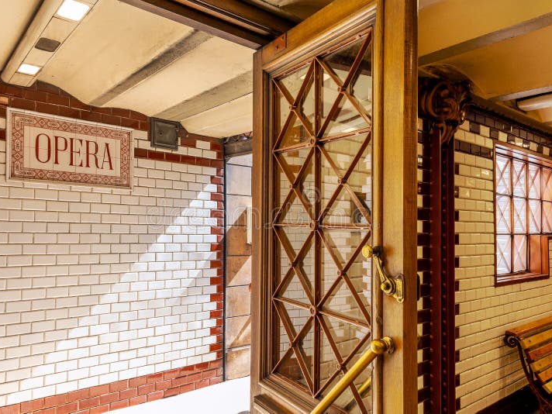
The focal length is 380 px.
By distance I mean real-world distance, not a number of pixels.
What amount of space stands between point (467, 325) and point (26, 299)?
3.28 meters

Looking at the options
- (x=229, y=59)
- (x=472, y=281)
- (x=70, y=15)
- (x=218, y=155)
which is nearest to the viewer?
(x=70, y=15)

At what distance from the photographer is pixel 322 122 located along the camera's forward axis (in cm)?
156

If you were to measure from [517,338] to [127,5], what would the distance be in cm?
359

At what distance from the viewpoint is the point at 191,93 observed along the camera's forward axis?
2.88 m

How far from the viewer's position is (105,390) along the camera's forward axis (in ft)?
10.4

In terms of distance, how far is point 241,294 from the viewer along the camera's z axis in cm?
415

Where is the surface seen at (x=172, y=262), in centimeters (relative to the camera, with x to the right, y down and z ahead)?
(-100, 54, 361)

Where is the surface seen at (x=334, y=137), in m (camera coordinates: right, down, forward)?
(0.23, -0.27, 1.50)

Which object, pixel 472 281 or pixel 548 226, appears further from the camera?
pixel 548 226

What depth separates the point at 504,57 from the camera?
8.20 feet

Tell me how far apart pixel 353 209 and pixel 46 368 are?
280 centimetres

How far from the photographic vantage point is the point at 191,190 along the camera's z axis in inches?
148

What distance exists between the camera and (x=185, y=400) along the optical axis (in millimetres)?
3499

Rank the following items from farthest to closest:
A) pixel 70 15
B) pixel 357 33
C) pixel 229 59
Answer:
pixel 229 59
pixel 70 15
pixel 357 33

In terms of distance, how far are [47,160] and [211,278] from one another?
1.87 m

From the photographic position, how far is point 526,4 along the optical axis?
1.78 metres

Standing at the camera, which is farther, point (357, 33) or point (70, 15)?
point (70, 15)

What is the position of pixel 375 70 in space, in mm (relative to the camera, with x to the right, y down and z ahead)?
(327, -448, 1251)

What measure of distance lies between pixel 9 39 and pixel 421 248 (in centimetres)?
287

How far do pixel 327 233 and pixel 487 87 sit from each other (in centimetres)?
208

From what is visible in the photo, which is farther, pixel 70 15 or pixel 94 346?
pixel 94 346

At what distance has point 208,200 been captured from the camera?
12.8 feet
